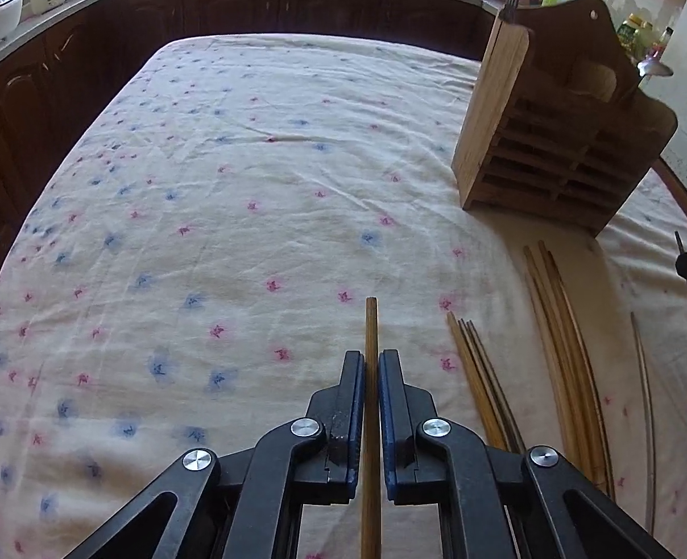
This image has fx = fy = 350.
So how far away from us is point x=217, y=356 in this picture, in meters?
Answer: 0.160 m.
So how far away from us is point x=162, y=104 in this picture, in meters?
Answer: 0.287 m.
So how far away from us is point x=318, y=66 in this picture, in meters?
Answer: 0.362 m.
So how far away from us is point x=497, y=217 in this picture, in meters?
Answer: 0.243 m.
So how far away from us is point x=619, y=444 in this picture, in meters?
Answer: 0.147 m.
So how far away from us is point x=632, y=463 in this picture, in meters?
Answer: 0.139 m.
